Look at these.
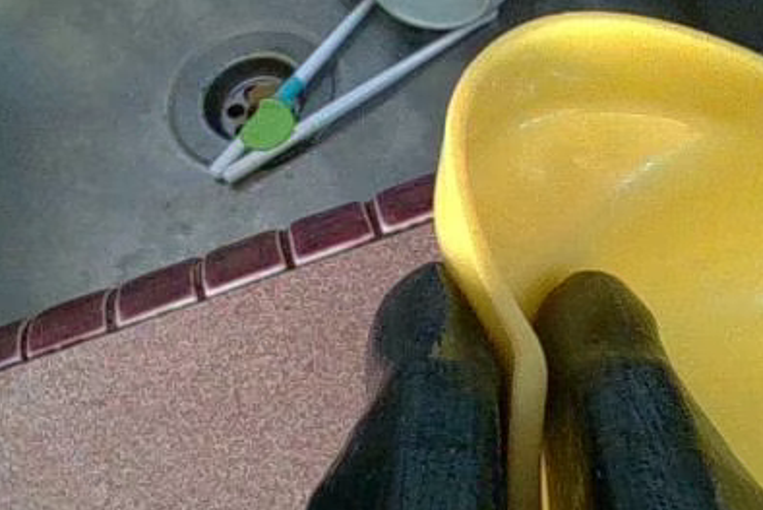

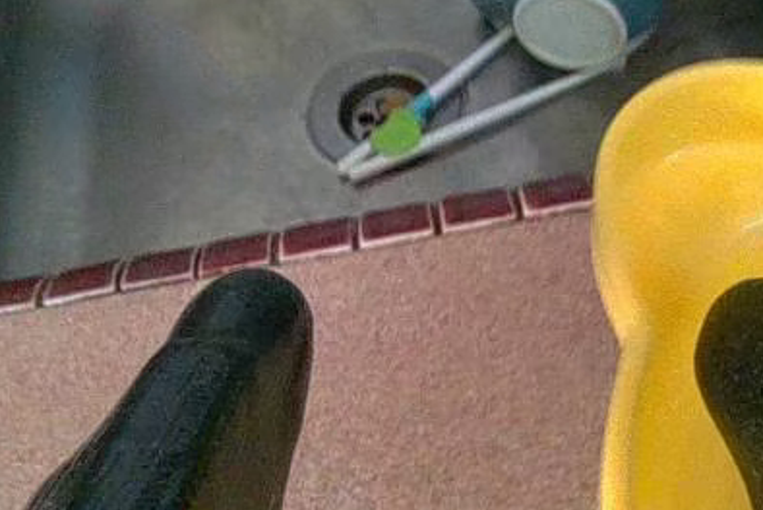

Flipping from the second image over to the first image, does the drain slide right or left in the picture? left
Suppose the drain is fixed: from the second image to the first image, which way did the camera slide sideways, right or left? right
